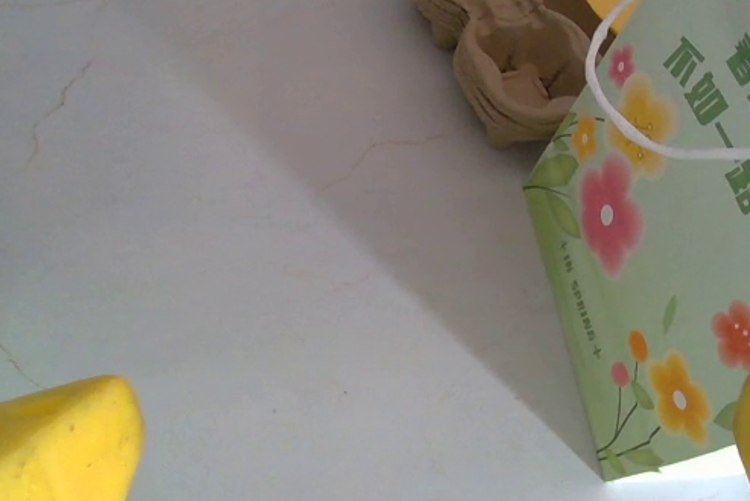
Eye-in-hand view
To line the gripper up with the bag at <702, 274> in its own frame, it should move 0.123 metres to the right and 0.083 metres down.
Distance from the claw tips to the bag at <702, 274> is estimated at 0.217 metres.
